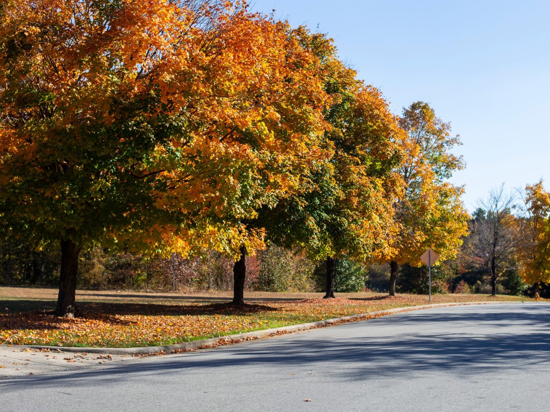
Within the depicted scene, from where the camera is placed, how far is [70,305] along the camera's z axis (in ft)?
53.2

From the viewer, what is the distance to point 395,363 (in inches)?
397

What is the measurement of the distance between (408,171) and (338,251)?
444 inches

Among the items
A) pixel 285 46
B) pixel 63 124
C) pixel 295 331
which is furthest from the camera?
pixel 285 46

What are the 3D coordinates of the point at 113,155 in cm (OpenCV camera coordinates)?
(-369, -117, 1327)

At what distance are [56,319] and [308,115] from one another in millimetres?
9346

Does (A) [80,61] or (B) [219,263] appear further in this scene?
(B) [219,263]

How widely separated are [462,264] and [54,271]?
1802 inches

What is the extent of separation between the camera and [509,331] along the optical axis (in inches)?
627

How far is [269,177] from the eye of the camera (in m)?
16.7

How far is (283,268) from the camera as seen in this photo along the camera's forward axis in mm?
43756

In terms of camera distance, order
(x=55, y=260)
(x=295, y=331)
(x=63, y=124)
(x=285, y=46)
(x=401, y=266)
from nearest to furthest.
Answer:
(x=63, y=124) → (x=295, y=331) → (x=285, y=46) → (x=55, y=260) → (x=401, y=266)

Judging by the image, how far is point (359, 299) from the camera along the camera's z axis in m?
33.0

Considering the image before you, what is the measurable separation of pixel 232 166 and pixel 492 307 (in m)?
19.3

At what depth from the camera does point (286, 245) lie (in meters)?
21.9

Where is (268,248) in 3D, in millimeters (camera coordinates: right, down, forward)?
(-489, 3189, 42864)

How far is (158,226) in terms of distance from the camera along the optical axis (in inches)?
583

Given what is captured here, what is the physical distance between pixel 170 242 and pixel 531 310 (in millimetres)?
18033

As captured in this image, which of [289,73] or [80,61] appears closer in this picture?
[80,61]

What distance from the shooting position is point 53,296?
2591 centimetres

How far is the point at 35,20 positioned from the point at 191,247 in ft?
23.8

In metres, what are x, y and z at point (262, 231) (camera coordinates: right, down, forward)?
(-0.42, 0.88, 20.03)

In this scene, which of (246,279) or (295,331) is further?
(246,279)
